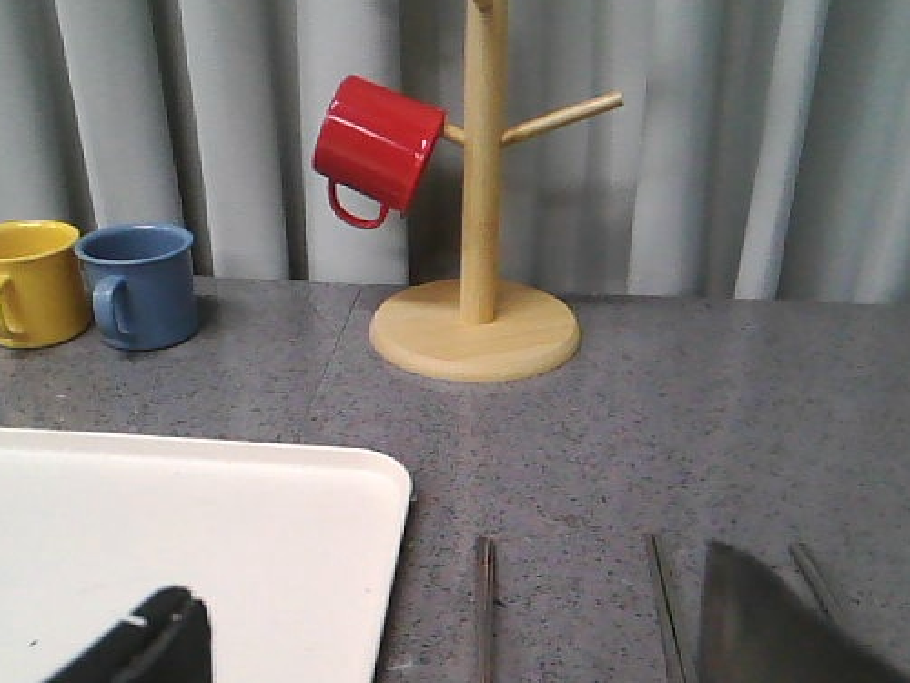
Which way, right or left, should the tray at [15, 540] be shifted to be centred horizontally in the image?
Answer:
right
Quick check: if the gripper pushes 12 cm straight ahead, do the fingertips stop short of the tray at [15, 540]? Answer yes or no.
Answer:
yes
